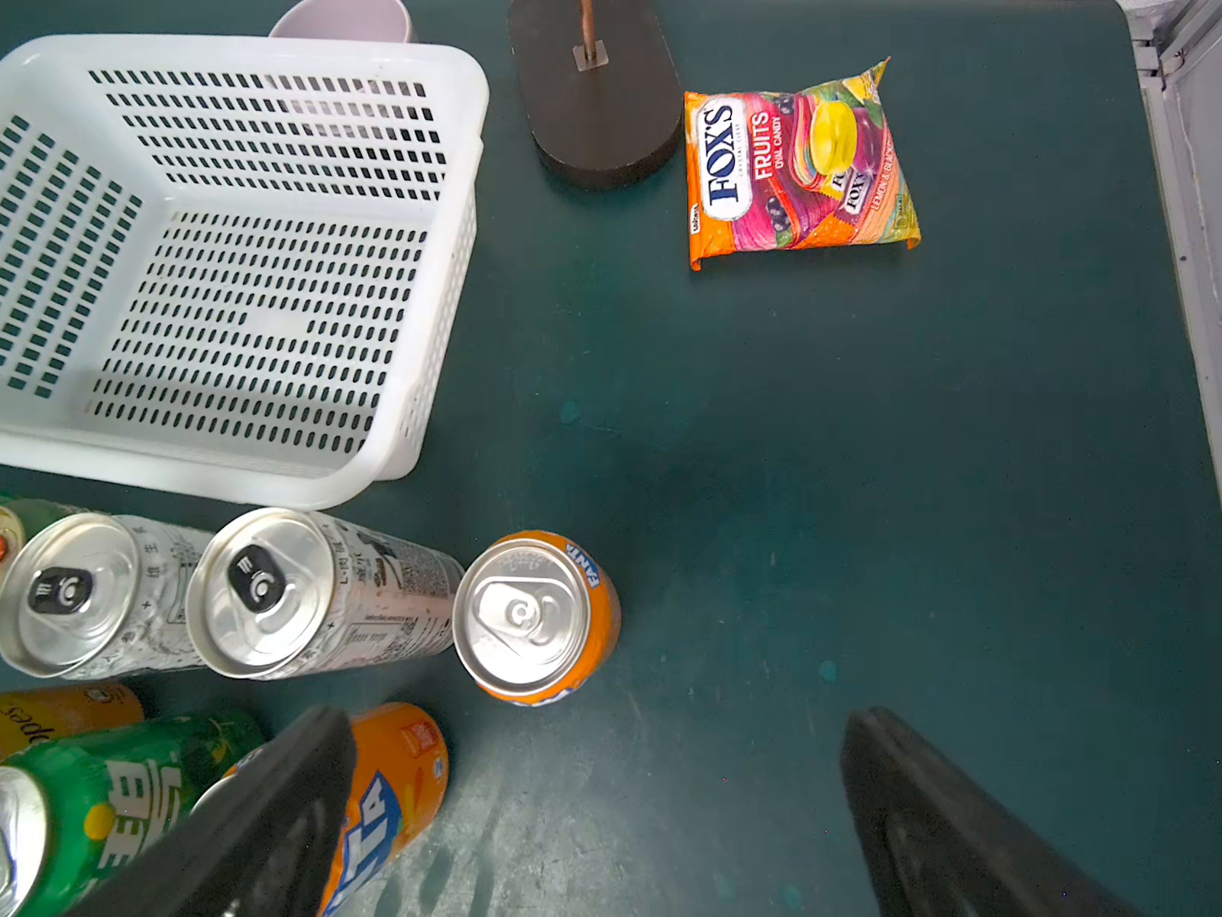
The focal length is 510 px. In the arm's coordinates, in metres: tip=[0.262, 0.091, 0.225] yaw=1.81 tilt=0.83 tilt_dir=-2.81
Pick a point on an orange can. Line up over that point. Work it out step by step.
Orange can: pixel (531, 617)
Going straight down, the gripper lands at: (622, 686)
Gap right in the image ~ -0.032 m
Gap up in the image ~ 0.028 m
Image right, in the arm's axes = (cos(yaw), sin(yaw)) = (cos(1.81), sin(1.81)) = (-0.237, 0.972)
Image up, in the arm's axes = (-sin(yaw), cos(yaw)) = (-0.972, -0.237)
Move = gap right * image right + gap up * image up = -0.032 * (-0.237, 0.972) + 0.028 * (-0.972, -0.237) = (-0.020, -0.038) m
Goal = tip + move = (0.262, 0.091) + (-0.020, -0.038) = (0.242, 0.053) m
Distance to move = sqrt((-0.020)**2 + (-0.038)**2) = 0.043 m
Lined up before the move (within 0.02 m)? 0.043 >= 0.02, so no
